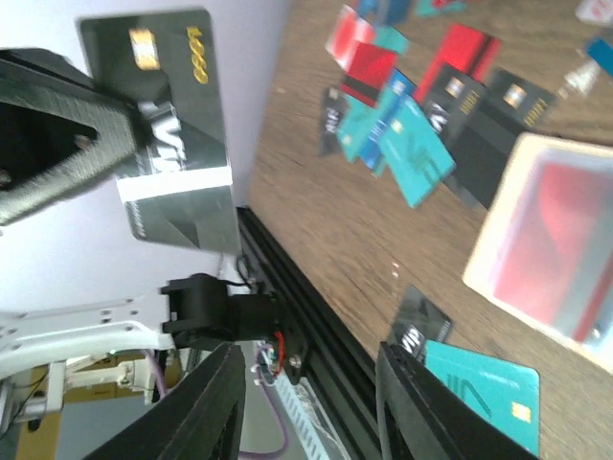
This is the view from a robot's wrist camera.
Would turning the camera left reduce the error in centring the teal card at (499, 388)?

no

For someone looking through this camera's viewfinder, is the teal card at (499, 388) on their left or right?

right

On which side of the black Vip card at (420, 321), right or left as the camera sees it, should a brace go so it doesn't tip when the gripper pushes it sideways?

right

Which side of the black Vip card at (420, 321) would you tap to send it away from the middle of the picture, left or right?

left

